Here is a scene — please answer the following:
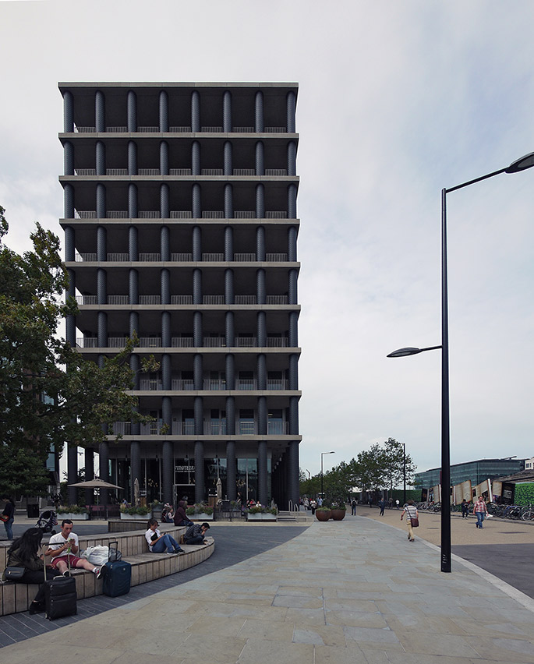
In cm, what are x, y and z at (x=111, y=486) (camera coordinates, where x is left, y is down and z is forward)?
(887, 884, 2977)

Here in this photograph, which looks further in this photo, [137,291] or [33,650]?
[137,291]

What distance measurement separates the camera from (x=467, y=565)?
14008 mm

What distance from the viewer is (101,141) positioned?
139 ft

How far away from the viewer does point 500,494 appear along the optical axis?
39500mm

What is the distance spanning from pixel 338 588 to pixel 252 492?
33.3 meters

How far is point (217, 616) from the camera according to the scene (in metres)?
8.34

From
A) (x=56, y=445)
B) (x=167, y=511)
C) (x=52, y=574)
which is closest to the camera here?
(x=52, y=574)

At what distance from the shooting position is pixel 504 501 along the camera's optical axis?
38406 millimetres

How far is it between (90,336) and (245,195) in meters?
18.7

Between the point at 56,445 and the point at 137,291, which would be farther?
the point at 137,291

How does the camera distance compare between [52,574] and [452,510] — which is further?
[452,510]

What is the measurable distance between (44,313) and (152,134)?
31217 mm

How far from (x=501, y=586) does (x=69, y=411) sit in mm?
12655

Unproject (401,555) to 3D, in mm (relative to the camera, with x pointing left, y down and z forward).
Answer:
(-4164, 6936, 16172)

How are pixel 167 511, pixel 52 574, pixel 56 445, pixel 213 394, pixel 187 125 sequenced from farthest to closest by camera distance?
pixel 187 125 → pixel 213 394 → pixel 167 511 → pixel 56 445 → pixel 52 574

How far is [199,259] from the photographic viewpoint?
41438 millimetres

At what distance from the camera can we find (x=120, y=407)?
56.6 ft

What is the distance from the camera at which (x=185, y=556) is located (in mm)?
12914

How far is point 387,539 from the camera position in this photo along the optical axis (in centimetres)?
2116

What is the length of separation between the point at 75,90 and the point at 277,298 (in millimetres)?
23958

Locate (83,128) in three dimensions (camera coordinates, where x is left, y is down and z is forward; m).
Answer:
(16.36, -18.13, 46.31)

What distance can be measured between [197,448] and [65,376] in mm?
24285
